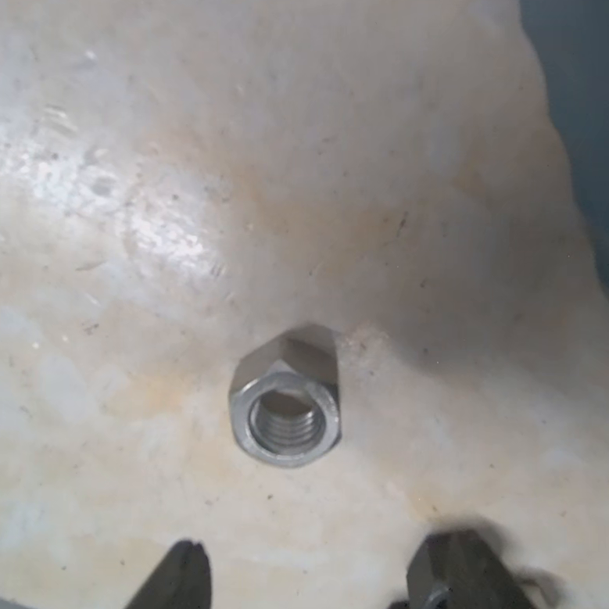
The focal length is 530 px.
If the image were flipped left-to-right, on which side of the black nut @ (428, 566) would the silver nut @ (281, 397) be, left or right?
right

If a strip of tape covers one side edge of the picture far enough to hide the silver nut @ (281, 397) but not the black nut @ (428, 566), which edge is it on: left or right?
left

